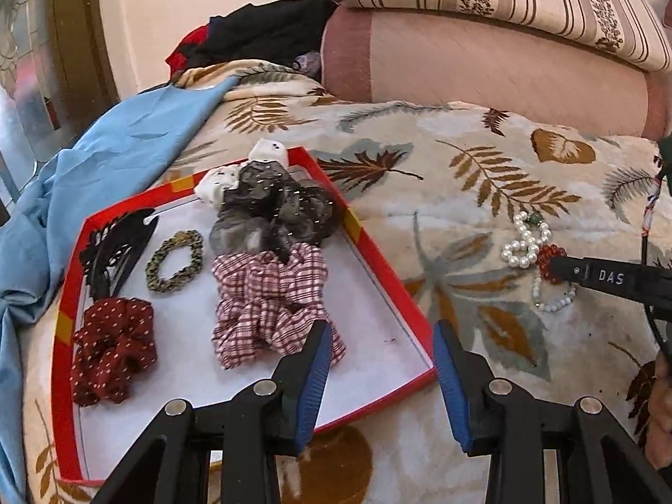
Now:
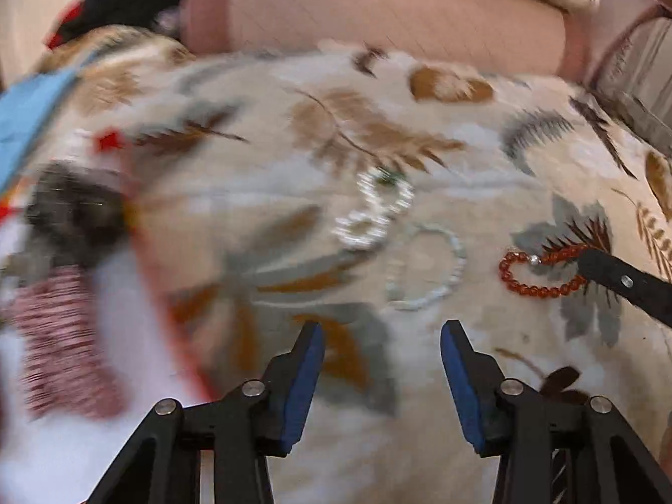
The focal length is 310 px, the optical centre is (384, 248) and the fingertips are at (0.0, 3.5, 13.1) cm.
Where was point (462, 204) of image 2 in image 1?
[581, 242]
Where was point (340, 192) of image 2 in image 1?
[499, 226]
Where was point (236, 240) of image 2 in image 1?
[431, 250]
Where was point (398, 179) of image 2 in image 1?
[539, 221]
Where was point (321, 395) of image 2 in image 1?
[503, 360]
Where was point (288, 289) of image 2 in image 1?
[472, 289]
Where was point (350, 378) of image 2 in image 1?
[520, 350]
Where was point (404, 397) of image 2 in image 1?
[554, 366]
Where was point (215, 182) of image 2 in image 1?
[403, 206]
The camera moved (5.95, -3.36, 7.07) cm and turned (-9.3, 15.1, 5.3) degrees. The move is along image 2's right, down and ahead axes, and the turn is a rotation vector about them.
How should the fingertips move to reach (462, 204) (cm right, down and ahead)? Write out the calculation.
In image 1: (581, 242)
Lens distortion: too large to triangulate
Estimated depth ~ 22.7 cm
Right of the camera ~ 5.9 cm
Down from the camera ~ -3.3 cm
From the fingertips = (right, down, depth) - fingertips = (5.9, -3.3, 22.7) - (0.0, 3.5, 13.1) = (5.9, -6.8, 9.6) cm
Between the fingers? no
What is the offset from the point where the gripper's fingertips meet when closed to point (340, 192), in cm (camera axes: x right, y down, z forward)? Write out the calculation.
In image 1: (499, 226)
Lens distortion: too large to triangulate
Estimated depth ~ 21.1 cm
Right of the camera = (x - centre x) * depth / focal length = (340 - 384) * 21.1 / 310 = -3.0 cm
Down from the camera = (y - centre y) * depth / focal length = (192 - 248) * 21.1 / 310 = -3.8 cm
From the fingertips = (right, down, depth) - fingertips = (-3.0, -3.8, 21.1) - (0.0, 3.5, 13.1) = (-3.0, -7.3, 8.0) cm
Between the fingers? no
